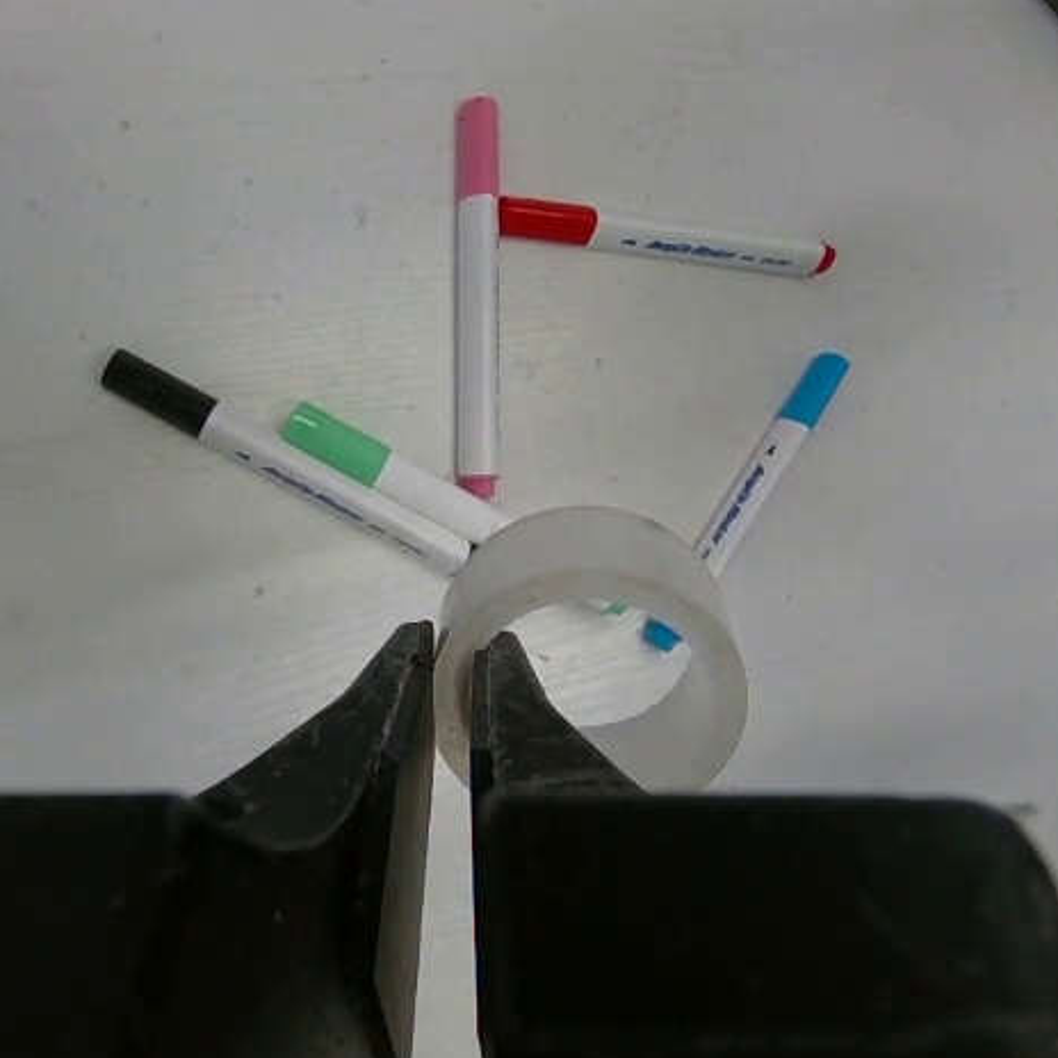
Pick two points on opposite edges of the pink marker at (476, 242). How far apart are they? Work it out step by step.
Real span ≈ 12.2 cm
Edges: (476, 96), (476, 493)
Span in pixels = 493 − 96 = 397 px
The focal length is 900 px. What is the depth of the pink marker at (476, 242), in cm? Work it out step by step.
Distance = focal length × real span ÷ span in pixels = 900 × 12.2 ÷ 397 = 27.7 cm
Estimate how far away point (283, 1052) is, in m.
0.063
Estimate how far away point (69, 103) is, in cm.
24.5
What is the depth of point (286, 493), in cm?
26.9
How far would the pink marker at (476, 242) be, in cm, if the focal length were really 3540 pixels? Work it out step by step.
Distance = focal length × real span ÷ span in pixels = 3540 × 12.2 ÷ 397 = 108.8 cm
